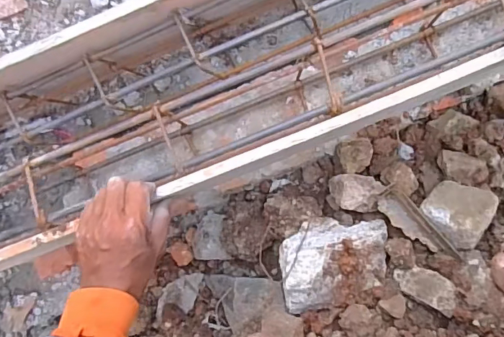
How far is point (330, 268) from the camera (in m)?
0.552
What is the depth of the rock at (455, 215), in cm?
58.8
